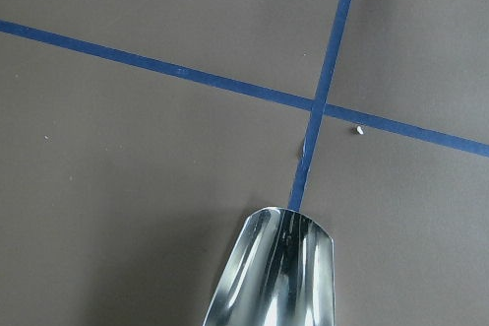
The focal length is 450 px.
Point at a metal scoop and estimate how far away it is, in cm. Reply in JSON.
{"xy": [273, 305], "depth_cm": 33.9}
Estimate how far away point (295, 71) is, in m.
0.391
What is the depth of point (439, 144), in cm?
38.4
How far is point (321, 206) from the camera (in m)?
0.376
